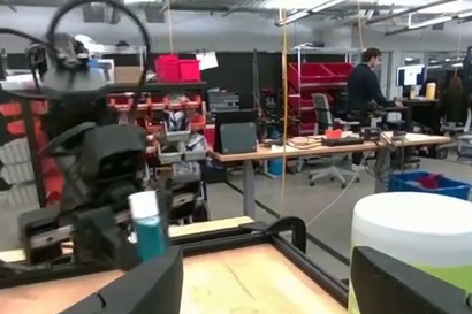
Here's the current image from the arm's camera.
To push the white lid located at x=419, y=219 off the farther of the photo's left and right edges, which side of it do I poke, left or right?
A. left
B. right
B
If I drag the white cap located at x=143, y=200 straight toward the white lid, which way does it move in the image, left or right?
A. right
B. left
A
